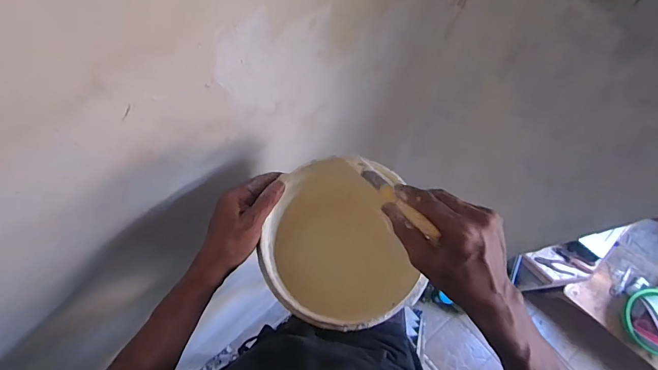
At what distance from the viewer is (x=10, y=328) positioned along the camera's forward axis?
0.45 meters

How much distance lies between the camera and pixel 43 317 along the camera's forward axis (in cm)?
48.5

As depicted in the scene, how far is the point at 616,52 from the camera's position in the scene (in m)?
0.54

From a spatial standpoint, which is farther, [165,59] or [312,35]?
[312,35]

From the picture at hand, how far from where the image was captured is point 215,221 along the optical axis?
46.1 cm

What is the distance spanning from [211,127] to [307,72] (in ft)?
0.45

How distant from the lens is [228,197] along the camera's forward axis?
0.46m

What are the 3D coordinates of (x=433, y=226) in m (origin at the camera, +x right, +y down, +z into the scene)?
(0.088, 0.035, 0.326)

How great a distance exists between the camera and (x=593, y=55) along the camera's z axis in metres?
0.57

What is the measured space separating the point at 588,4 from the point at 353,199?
42.5cm

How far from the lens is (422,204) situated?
0.34 metres

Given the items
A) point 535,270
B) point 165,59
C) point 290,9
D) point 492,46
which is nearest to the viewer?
point 165,59

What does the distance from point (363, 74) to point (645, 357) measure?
2.26 metres

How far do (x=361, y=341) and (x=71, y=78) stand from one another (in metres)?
0.49

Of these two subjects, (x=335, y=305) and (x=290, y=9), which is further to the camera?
(x=335, y=305)

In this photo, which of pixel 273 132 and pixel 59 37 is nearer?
pixel 59 37

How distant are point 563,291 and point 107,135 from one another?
2279 mm

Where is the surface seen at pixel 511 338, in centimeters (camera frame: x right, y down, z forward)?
(16.2, 13.7, 34.4)

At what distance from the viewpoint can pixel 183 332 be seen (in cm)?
46.6

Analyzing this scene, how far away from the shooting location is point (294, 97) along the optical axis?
50.6cm

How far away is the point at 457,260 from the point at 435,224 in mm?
36

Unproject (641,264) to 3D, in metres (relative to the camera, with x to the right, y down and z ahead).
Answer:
(1.619, 0.412, 1.998)

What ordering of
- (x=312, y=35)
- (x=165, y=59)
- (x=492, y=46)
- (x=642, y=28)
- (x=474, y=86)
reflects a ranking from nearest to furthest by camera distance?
(x=165, y=59) → (x=312, y=35) → (x=642, y=28) → (x=492, y=46) → (x=474, y=86)
